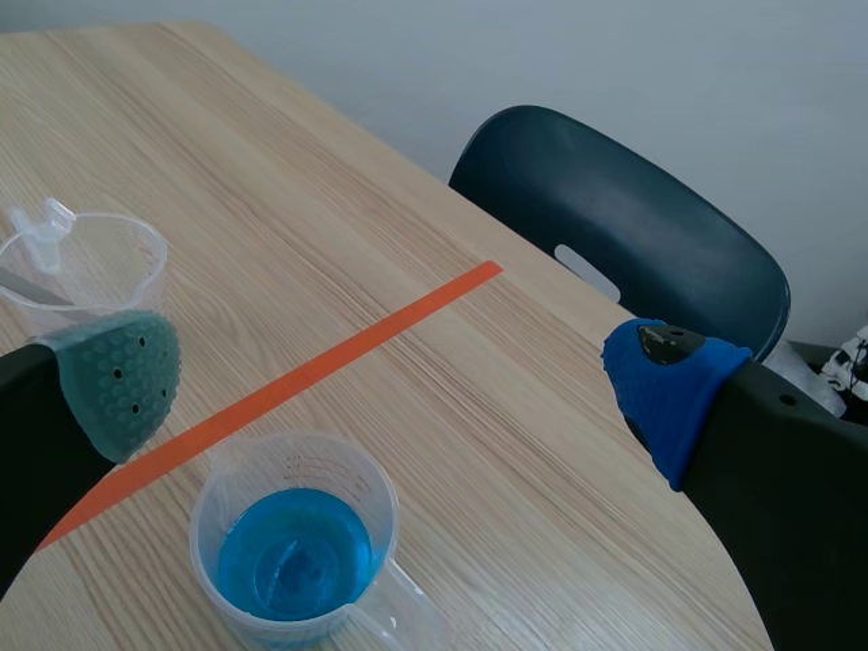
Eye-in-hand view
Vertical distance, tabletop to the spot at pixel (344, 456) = 7.9 centimeters
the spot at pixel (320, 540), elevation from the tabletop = 1.9 centimeters
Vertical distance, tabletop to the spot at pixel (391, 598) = 8.3 centimeters
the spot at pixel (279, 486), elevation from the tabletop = 4.3 centimeters
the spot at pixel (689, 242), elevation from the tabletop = 4.2 centimeters
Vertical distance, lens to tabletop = 33.2 centimeters
